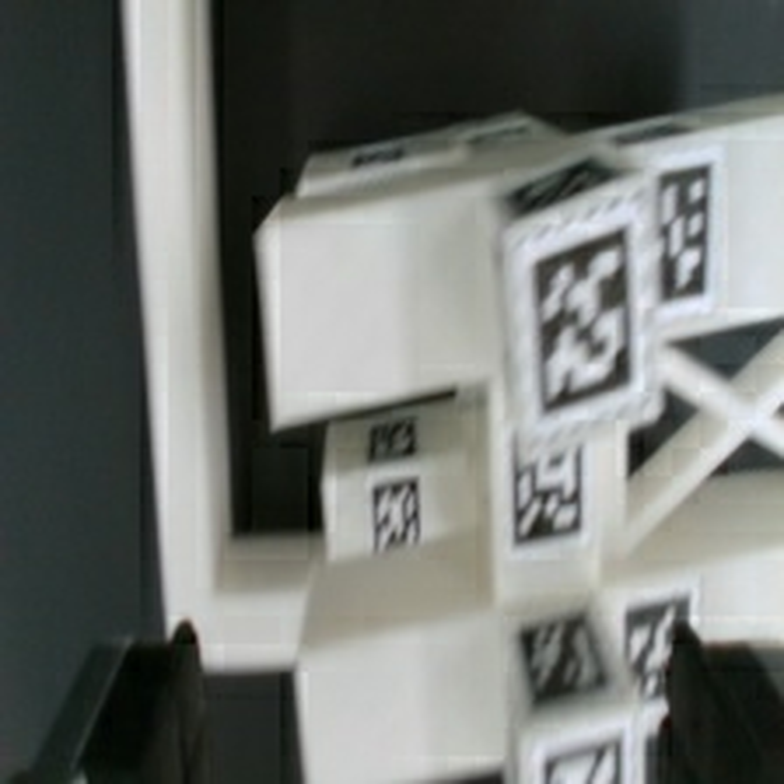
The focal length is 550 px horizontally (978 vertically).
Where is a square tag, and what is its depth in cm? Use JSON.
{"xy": [561, 656], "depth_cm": 14.8}
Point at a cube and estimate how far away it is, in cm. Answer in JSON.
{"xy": [414, 474], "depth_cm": 23.2}
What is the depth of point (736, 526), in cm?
17.6
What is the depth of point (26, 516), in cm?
26.3
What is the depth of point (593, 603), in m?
0.161
